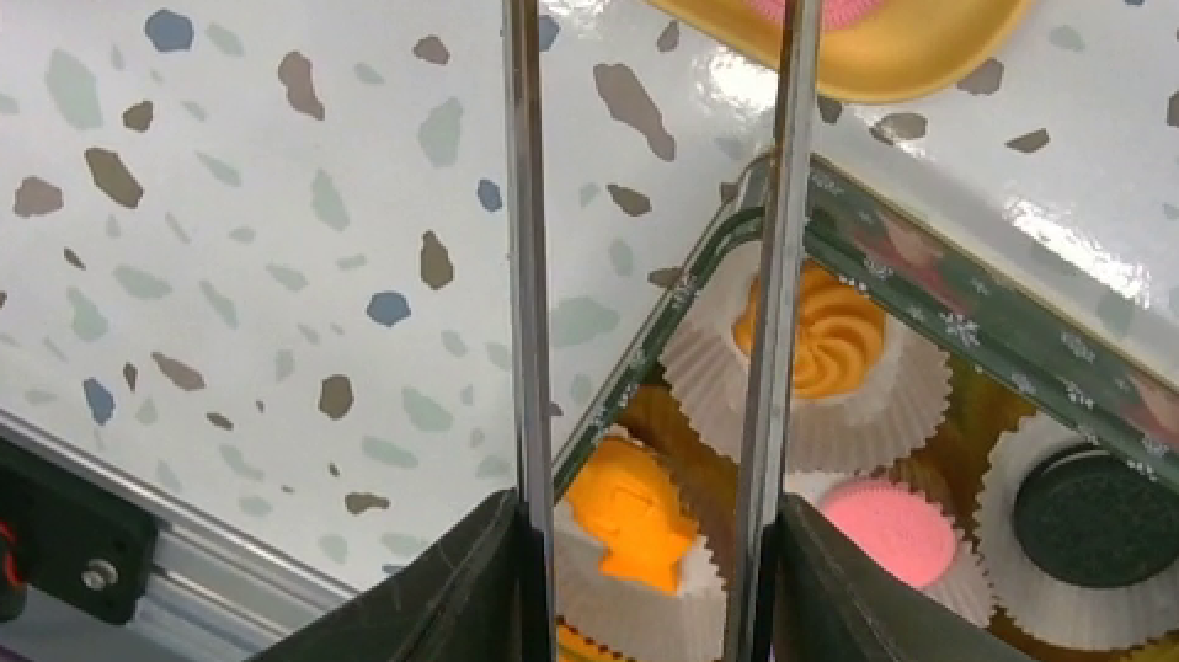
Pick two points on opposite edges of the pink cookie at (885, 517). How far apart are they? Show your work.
Real span: about 4.3 cm
Edges: (844, 484), (947, 567)
Span in the image = sqrt((947 - 844)^2 + (567 - 484)^2) = 132 px
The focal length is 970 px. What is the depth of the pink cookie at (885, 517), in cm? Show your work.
Depth = focal length * real span / span in the image = 970 * 4.3 / 132 = 31.6 cm
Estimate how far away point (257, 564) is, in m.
0.395
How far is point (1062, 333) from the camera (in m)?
0.255
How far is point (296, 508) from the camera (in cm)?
37.2
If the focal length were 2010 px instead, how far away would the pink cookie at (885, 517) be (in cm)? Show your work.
Depth = focal length * real span / span in the image = 2010 * 4.3 / 132 = 65.5 cm
